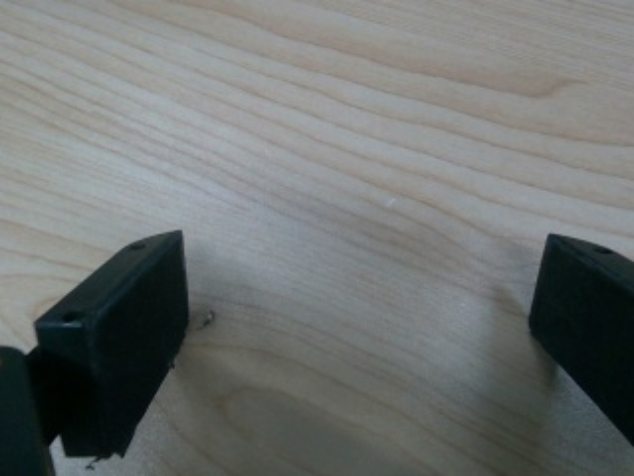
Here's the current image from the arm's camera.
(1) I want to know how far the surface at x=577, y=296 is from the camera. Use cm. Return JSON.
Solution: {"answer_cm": 8}
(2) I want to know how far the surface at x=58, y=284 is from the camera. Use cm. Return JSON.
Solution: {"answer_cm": 11}
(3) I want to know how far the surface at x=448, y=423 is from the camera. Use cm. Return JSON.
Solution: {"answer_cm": 9}
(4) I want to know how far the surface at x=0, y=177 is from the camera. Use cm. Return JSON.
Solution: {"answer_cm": 12}
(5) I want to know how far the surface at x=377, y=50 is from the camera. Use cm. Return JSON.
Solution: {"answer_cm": 14}
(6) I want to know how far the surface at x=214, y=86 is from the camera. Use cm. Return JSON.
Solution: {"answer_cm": 14}
